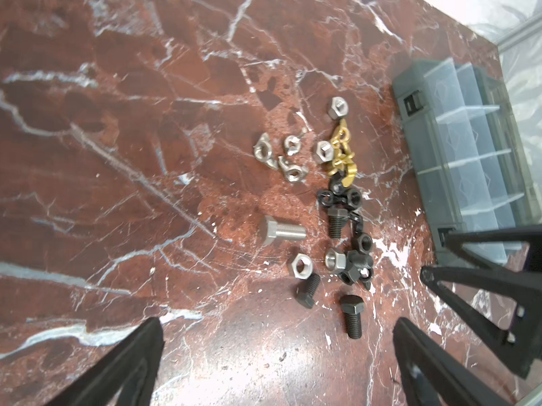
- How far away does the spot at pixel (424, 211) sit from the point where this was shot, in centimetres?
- 34.7 cm
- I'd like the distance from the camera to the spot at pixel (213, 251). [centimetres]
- 21.6 cm
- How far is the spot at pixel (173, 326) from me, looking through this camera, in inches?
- 7.7 in
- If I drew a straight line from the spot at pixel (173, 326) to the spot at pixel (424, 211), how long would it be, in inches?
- 14.4 in
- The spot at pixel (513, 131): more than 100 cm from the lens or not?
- no
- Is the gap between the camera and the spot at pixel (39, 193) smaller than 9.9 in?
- yes
